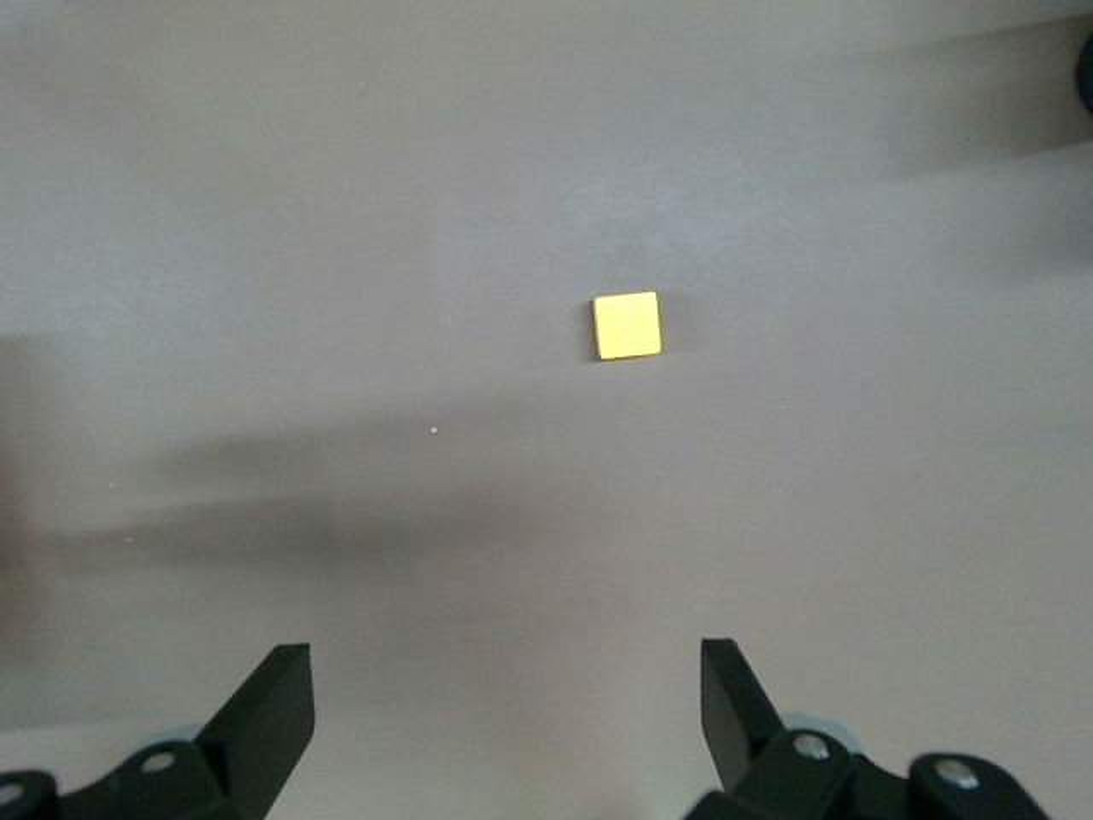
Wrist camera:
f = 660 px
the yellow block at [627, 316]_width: 1.9 inches
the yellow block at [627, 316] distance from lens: 20.8 inches
